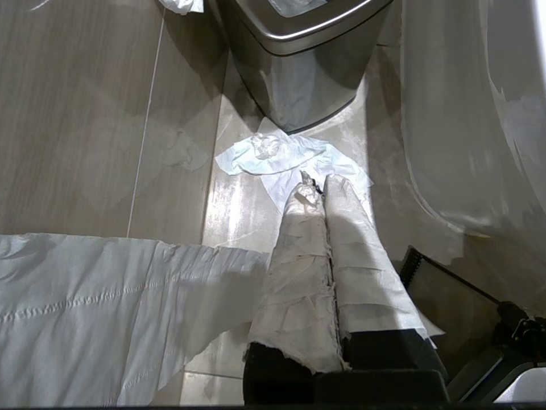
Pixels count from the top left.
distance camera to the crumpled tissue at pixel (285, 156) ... 66.1 cm
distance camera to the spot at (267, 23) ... 38.1 cm
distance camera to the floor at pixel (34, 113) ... 24.8 cm
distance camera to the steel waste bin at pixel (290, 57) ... 41.3 cm
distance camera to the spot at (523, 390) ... 36.4 cm
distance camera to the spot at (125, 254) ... 16.8 cm
